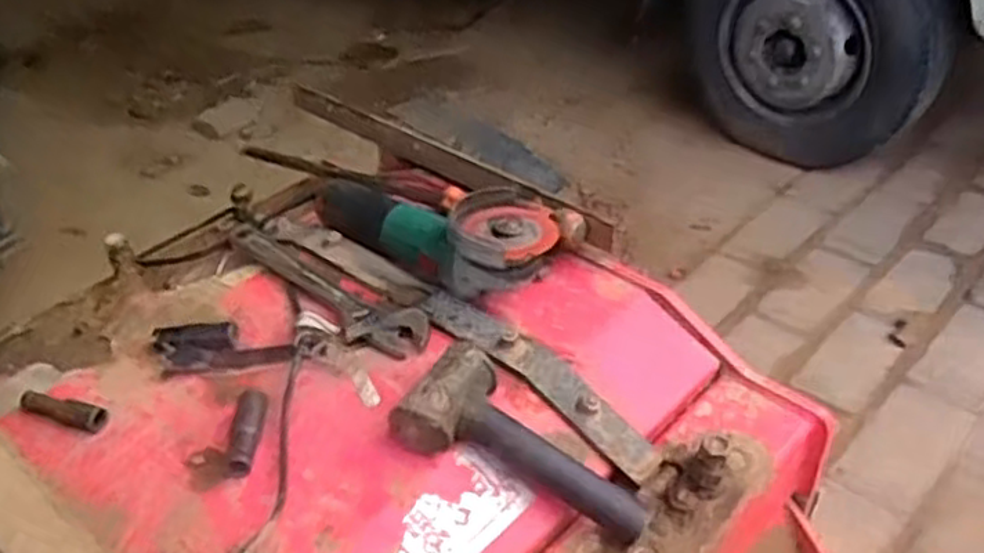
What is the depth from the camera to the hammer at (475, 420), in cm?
74.1
